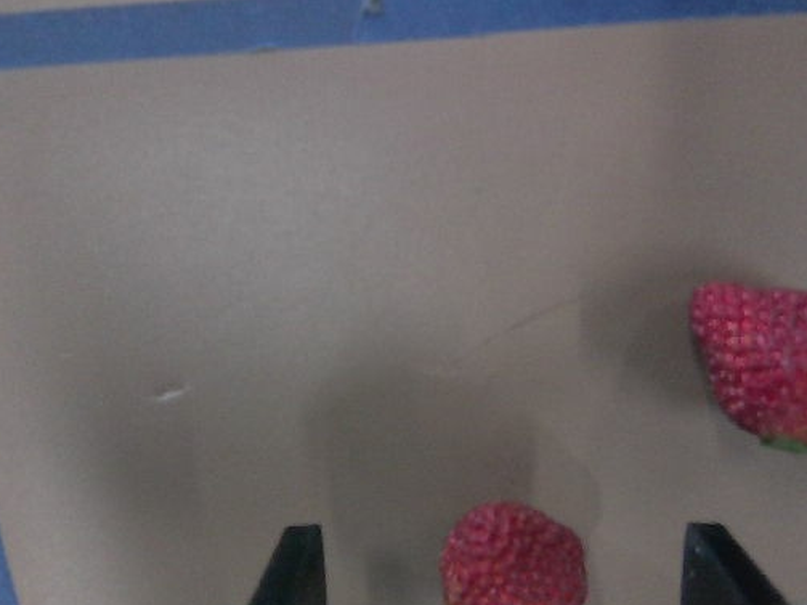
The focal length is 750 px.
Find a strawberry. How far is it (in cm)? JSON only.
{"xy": [798, 374], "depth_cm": 13.4}
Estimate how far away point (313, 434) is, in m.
0.167
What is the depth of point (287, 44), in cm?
14.2
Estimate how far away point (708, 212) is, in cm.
15.2
